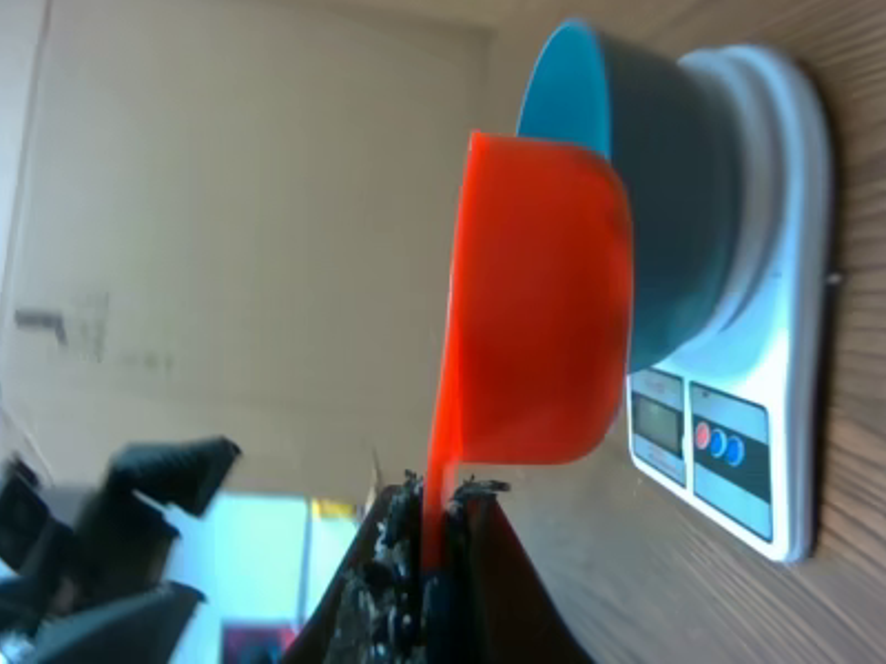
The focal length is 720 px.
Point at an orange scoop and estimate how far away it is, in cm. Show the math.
Location: (539, 295)
Opposite edges: (445, 350), (625, 372)
Size in pixels = sqrt((625 - 445)^2 + (372 - 350)^2) = 181 px
True size: about 2.9 cm
Depth = focal length * true size / size in pixels = 720 * 2.9 / 181 = 11.5 cm
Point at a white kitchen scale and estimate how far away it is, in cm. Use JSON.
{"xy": [720, 406], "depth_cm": 32.3}
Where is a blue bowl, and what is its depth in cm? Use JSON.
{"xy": [612, 100], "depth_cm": 26.2}
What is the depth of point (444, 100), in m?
1.100
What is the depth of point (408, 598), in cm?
6.5
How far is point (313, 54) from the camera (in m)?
1.050
